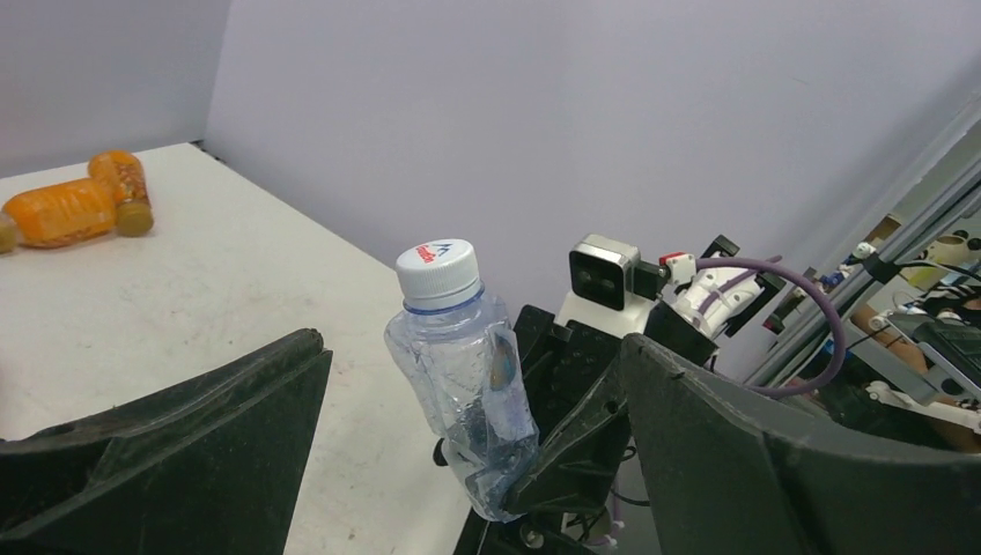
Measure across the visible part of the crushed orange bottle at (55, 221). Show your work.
Actual size ≈ 6.8 cm
Endpoints: (48, 186), (61, 246)
Size in the image = √((61 − 48)² + (246 − 186)²) = 61 px
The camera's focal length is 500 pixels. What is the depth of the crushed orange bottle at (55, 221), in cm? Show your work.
Distance = focal length × actual size / size in the image = 500 × 6.8 / 61 = 55.7 cm
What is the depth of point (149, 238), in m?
0.648
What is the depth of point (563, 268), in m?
0.839
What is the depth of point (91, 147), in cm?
71.0
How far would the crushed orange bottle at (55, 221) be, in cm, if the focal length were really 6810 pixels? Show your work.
Distance = focal length × actual size / size in the image = 6810 × 6.8 / 61 = 759.1 cm
